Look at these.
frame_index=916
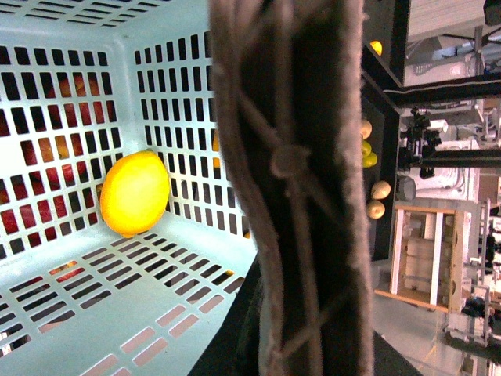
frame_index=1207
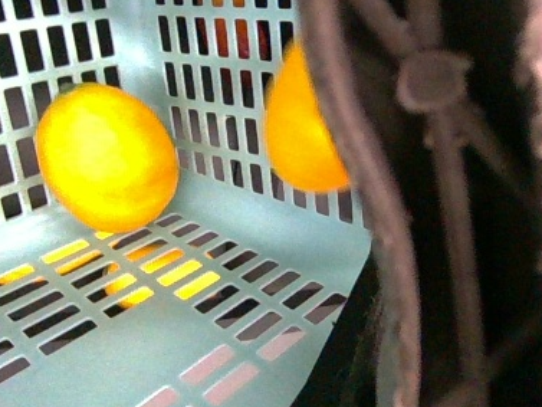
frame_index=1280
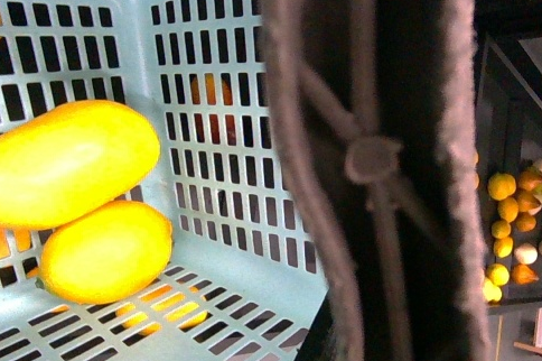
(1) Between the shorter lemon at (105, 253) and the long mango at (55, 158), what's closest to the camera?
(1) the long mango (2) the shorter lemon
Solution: (1)
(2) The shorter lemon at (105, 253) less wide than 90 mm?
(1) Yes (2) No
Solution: (1)
